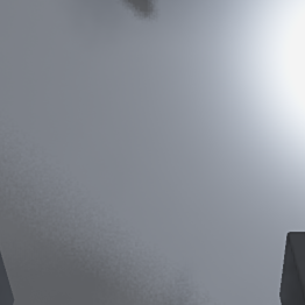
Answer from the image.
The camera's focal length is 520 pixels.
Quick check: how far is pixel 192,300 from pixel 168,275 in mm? 22mm
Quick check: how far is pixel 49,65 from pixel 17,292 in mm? 127mm
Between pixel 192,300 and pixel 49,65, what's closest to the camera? Pixel 49,65
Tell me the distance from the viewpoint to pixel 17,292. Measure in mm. 260mm
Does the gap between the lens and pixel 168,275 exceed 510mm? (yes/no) No
